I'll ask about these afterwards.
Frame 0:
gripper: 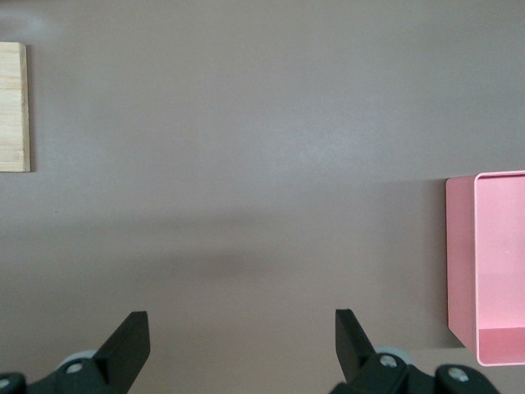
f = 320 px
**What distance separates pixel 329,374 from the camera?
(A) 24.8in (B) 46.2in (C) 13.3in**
A

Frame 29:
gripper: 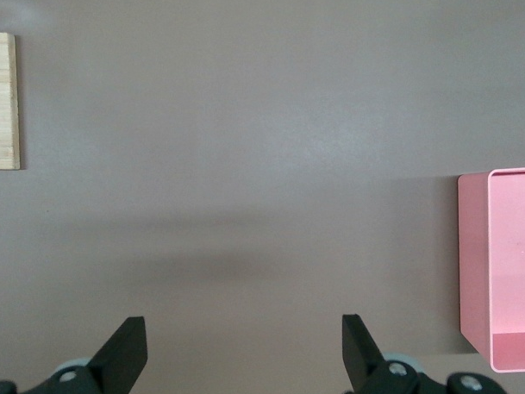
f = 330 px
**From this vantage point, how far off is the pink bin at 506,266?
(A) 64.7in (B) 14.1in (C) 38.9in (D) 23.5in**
D

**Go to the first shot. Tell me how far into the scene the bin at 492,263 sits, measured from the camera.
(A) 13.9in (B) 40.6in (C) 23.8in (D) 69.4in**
C

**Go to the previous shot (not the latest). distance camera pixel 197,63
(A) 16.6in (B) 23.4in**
B

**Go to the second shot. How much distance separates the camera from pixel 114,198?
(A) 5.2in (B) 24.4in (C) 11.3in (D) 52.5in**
B

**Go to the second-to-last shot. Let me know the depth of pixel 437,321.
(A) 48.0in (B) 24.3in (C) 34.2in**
B

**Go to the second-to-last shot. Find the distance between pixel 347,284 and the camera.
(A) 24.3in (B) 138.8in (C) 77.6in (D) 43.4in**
A

